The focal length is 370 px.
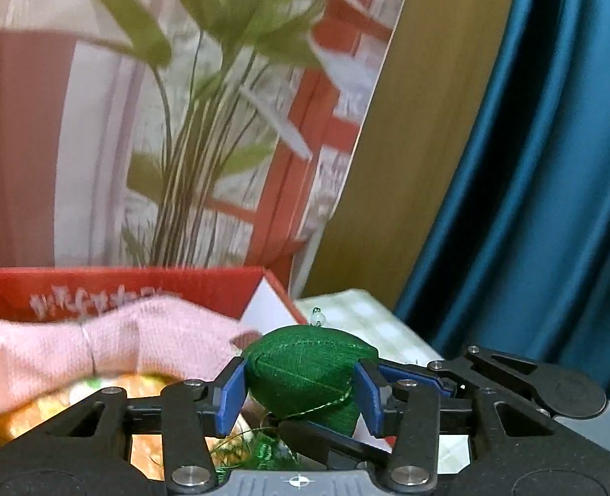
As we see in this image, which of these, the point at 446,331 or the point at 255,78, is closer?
the point at 255,78

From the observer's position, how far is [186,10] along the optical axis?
0.338 m

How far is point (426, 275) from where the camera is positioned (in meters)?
0.721

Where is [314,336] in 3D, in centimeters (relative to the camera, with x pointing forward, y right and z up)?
(14.7, 0.4, -3.5)

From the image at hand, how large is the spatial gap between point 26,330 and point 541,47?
80.8cm

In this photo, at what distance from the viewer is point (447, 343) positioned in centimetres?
71.0

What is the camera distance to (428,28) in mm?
507

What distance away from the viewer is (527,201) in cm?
46.1

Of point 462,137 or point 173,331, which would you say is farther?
point 462,137

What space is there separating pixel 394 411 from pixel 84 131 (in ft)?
1.367

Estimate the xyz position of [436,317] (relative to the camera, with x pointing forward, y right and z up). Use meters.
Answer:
(0.741, 0.278, -0.144)

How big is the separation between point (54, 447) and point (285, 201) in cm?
48.4

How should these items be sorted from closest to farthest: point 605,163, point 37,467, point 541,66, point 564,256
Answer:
1. point 37,467
2. point 605,163
3. point 564,256
4. point 541,66

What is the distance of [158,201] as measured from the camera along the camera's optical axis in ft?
1.501

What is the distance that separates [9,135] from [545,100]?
2.530ft

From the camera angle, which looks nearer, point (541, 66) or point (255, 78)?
point (255, 78)

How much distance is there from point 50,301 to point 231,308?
0.164 m

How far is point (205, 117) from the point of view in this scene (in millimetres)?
423

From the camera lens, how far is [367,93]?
19.19 inches

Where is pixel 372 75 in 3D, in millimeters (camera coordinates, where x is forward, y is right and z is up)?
(477, 95, 244)

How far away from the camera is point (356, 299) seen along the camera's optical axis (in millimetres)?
615

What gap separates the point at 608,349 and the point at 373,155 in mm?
467

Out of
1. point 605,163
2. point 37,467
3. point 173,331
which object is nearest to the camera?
point 37,467
